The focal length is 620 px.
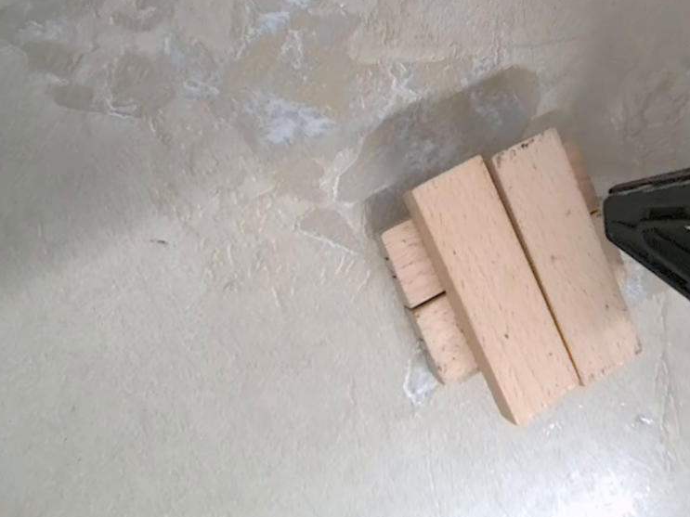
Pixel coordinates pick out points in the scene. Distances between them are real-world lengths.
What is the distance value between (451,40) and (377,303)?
0.090 meters

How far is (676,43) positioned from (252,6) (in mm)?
160

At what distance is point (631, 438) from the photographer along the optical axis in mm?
224

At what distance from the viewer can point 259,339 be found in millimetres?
209

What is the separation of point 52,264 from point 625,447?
20.0cm

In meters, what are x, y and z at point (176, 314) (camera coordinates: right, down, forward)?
(-0.049, 0.015, 0.207)

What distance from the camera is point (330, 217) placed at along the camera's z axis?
0.211 metres

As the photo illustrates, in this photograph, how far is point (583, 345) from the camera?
0.191 metres

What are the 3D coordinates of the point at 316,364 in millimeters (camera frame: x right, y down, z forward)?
(-8, 31, 212)

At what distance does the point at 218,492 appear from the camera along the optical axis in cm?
20.9

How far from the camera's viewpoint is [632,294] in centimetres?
22.2

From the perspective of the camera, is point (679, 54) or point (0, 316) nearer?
point (0, 316)

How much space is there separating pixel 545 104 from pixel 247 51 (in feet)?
0.344

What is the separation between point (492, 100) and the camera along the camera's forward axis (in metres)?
0.216

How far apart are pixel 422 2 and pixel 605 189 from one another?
9.3 cm

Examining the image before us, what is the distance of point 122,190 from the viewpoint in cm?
20.4

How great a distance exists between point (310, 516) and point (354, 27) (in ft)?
0.494

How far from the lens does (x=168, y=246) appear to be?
0.206m

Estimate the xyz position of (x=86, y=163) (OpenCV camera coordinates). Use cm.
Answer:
(-7.5, -2.8, 20.3)
